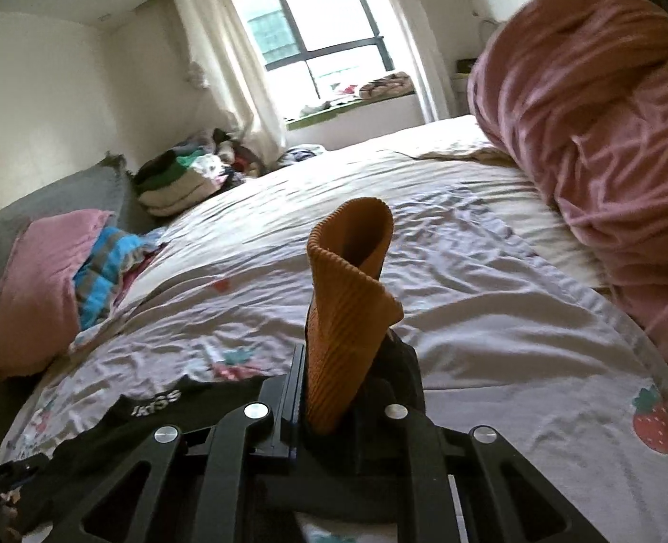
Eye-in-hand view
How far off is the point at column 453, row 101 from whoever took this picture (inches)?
89.4 in.

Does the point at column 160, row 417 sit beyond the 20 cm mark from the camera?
Yes.

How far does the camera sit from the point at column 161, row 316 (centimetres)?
54.0 cm.

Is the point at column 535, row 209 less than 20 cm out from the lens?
No.

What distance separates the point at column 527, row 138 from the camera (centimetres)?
36.0 cm.

